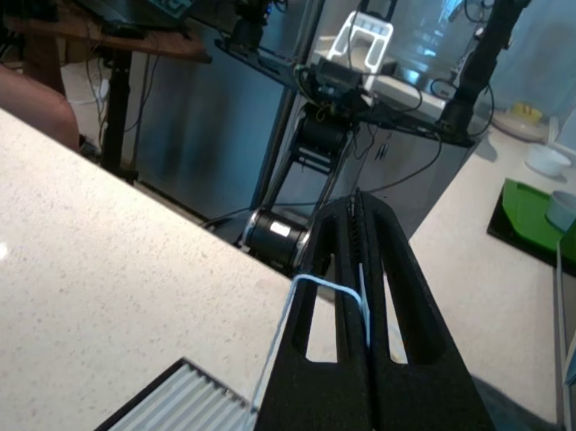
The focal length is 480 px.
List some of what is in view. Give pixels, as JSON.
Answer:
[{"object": "string", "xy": [328, 284]}]

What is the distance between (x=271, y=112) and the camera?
165.9cm

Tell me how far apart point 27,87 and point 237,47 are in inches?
21.27

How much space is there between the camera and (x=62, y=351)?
15.40 inches

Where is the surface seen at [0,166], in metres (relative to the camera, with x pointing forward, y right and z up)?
(0.579, -0.335, 0.057)

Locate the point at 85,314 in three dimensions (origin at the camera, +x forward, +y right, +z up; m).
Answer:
(0.429, -0.178, -0.088)

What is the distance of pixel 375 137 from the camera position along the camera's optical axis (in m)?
1.45

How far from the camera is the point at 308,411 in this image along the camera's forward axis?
2.84 inches

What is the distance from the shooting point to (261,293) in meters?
0.51

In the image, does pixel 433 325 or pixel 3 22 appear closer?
pixel 433 325

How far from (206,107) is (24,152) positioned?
1.21 m

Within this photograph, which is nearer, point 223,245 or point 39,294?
point 39,294

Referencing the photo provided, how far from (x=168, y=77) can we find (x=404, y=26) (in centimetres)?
91.3

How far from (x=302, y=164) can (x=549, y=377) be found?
0.94 meters

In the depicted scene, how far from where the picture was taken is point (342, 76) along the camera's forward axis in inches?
46.80

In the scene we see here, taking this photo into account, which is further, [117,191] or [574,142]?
[574,142]

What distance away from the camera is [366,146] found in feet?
4.81

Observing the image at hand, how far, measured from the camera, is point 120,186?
60.8 centimetres
